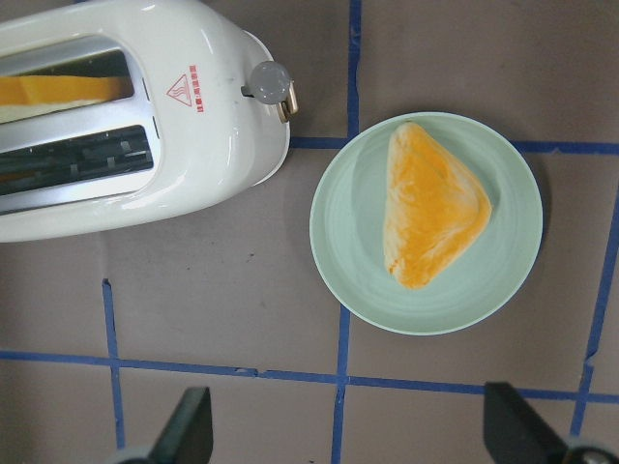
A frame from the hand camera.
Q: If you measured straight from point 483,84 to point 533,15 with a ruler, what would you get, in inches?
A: 2.5 inches
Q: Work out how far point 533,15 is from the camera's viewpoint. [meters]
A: 0.361 meters
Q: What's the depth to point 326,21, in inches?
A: 14.9 inches
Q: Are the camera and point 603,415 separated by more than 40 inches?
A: No
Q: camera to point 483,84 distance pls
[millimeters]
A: 377 millimeters
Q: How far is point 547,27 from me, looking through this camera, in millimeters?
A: 362 millimeters
